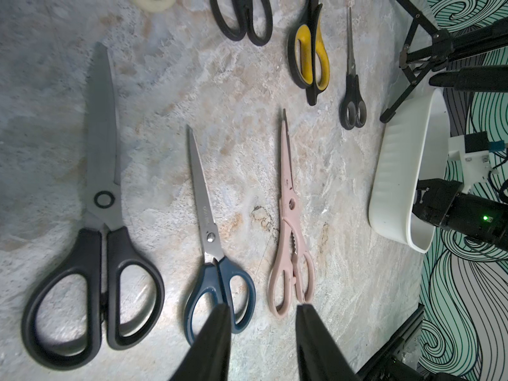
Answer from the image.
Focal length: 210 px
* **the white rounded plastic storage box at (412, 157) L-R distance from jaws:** Right by 22.2 centimeters
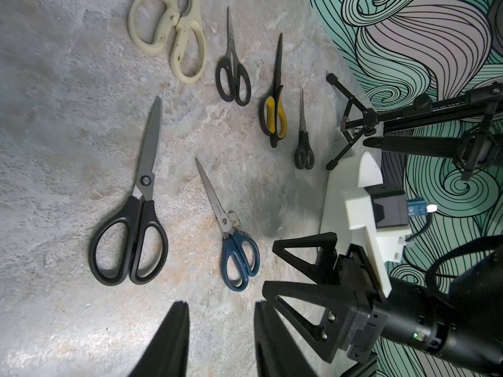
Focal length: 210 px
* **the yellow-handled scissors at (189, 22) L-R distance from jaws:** Left by 3.5 centimeters
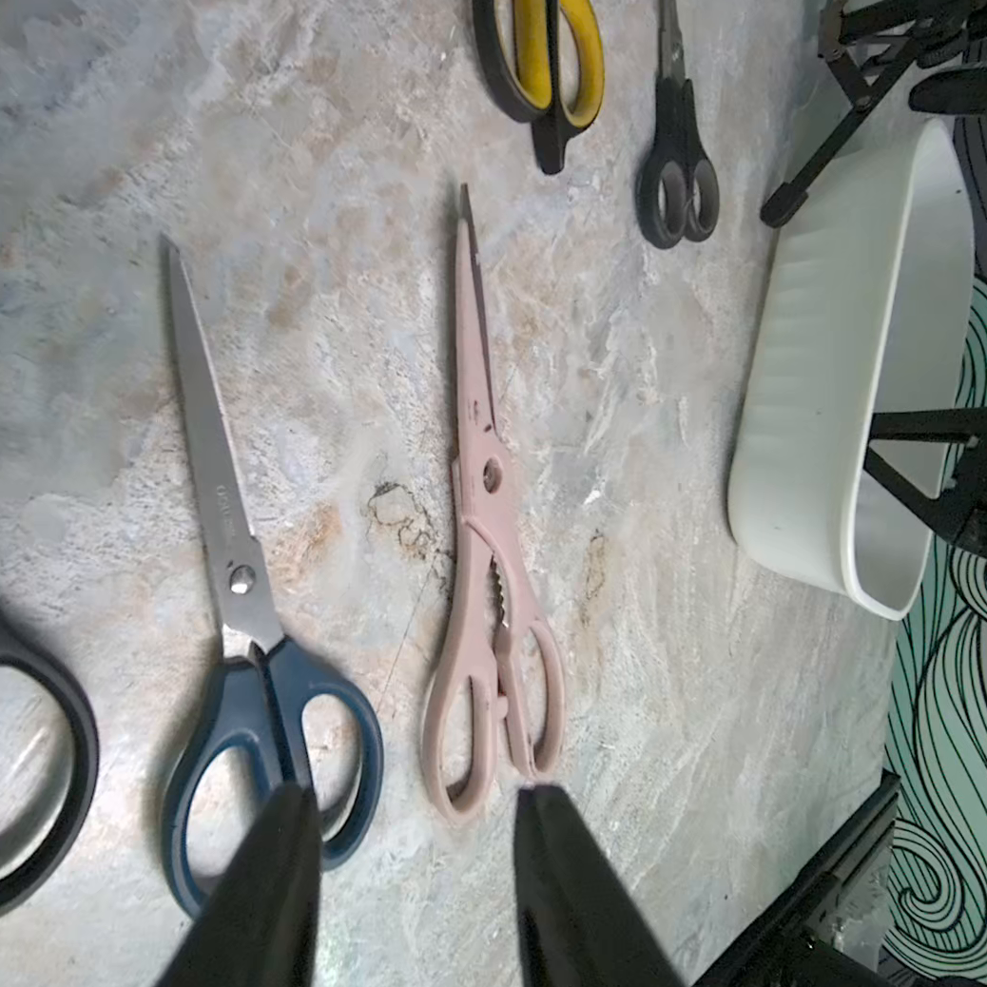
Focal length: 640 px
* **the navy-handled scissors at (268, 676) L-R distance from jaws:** Left by 4.1 centimeters
